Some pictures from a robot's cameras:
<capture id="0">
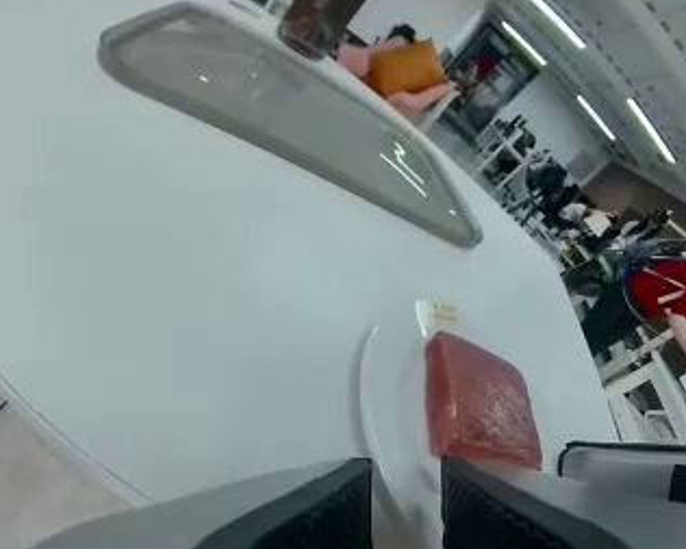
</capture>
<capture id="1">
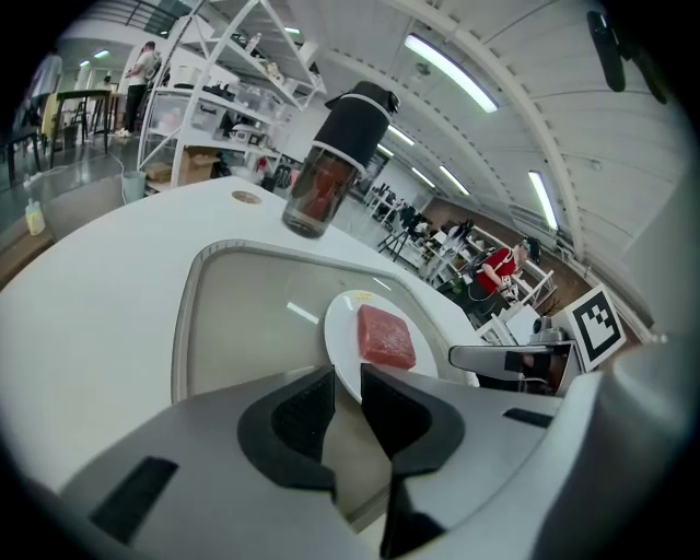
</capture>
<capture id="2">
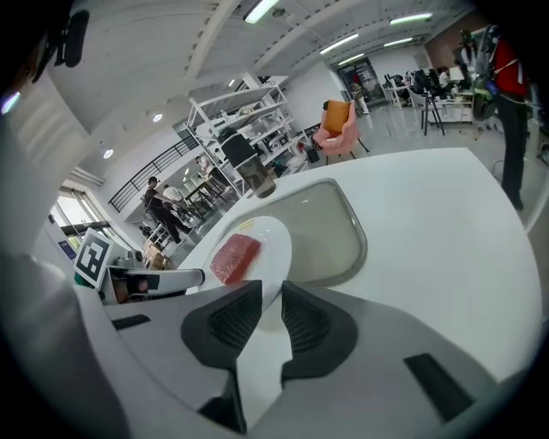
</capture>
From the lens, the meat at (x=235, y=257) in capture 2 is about 0.144 meters away.
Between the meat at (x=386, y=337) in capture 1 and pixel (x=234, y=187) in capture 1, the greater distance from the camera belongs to pixel (x=234, y=187) in capture 1.
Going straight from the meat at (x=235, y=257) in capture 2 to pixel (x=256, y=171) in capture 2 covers 0.324 meters.
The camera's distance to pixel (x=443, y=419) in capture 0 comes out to 0.125 meters.
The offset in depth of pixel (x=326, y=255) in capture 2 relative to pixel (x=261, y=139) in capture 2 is -1.806 meters.
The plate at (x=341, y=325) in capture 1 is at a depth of 0.150 meters.
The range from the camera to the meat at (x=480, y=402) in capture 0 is 0.129 meters.
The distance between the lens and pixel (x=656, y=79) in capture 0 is 2.583 meters.
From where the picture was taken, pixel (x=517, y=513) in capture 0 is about 0.057 meters away.
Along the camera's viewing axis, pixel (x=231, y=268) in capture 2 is 0.138 meters out.
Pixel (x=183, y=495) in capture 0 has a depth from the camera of 0.079 meters.
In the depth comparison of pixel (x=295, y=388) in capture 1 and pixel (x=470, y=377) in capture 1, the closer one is pixel (x=295, y=388) in capture 1.
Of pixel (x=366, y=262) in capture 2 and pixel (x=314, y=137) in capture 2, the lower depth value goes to pixel (x=366, y=262) in capture 2.
